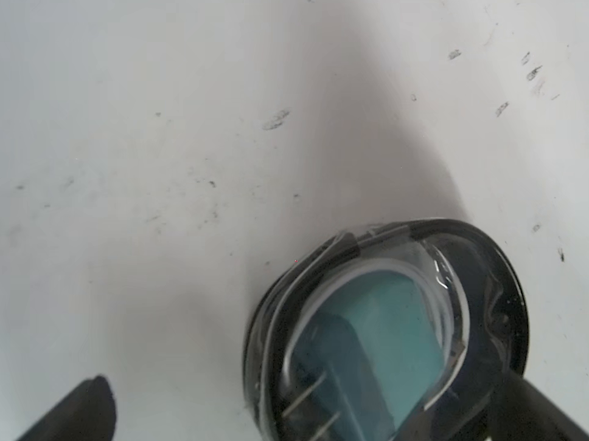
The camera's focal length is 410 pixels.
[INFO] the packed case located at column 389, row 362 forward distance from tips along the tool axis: 3 centimetres.
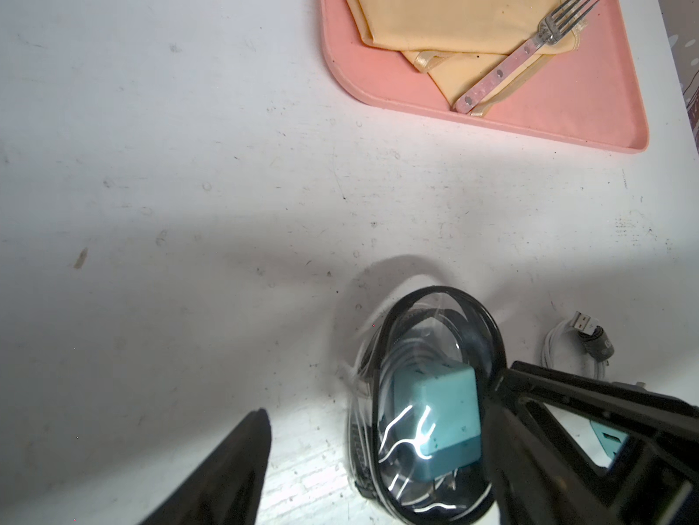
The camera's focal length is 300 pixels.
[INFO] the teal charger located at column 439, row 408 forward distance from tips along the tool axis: 3 centimetres.
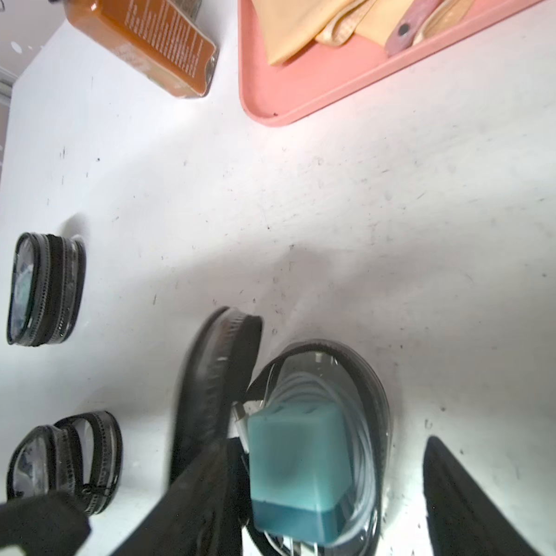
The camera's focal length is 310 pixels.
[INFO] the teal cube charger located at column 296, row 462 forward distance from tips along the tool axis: 2 centimetres.
